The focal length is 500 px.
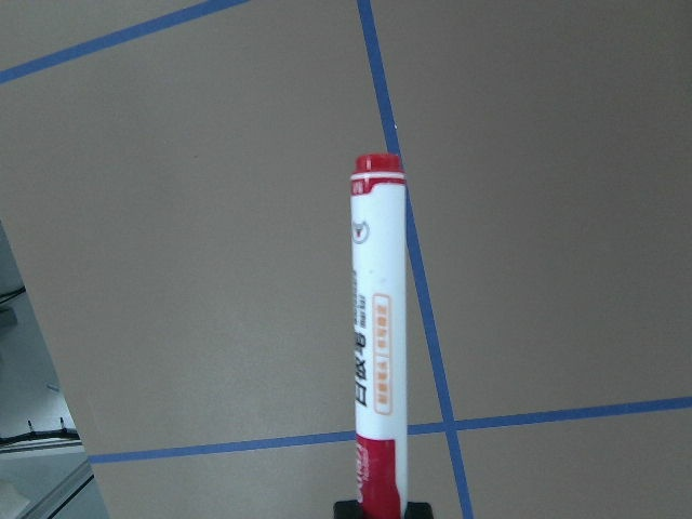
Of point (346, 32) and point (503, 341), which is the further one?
point (503, 341)

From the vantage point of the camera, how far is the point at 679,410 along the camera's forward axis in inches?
16.61

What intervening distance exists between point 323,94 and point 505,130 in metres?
0.148

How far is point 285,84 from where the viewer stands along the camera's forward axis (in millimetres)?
415

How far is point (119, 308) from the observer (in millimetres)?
499

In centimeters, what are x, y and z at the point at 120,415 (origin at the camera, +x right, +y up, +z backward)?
(-23.9, -16.3, -53.1)

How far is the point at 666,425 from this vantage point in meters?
0.427

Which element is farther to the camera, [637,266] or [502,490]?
[502,490]

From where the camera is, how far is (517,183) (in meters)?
0.402

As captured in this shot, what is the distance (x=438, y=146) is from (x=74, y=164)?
335mm

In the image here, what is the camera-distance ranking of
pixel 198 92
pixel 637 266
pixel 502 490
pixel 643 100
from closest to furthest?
pixel 643 100 < pixel 637 266 < pixel 198 92 < pixel 502 490

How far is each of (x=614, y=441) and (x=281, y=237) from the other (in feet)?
1.130

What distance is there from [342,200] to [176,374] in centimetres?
24.7

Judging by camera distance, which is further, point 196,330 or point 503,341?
point 196,330

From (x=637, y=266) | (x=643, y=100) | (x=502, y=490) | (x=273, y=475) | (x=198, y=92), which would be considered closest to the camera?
(x=643, y=100)

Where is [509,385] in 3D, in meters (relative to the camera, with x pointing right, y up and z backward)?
(0.145, -0.110, -0.444)

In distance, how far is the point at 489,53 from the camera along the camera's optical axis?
0.382 metres

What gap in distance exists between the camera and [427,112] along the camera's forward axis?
15.77 inches

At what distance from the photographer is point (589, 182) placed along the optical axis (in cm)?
39.1

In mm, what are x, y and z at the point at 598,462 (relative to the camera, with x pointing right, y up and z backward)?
(225, -179, -447)

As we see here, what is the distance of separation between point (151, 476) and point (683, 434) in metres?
0.520

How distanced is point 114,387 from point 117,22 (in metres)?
0.353

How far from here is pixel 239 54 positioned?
41.6 centimetres
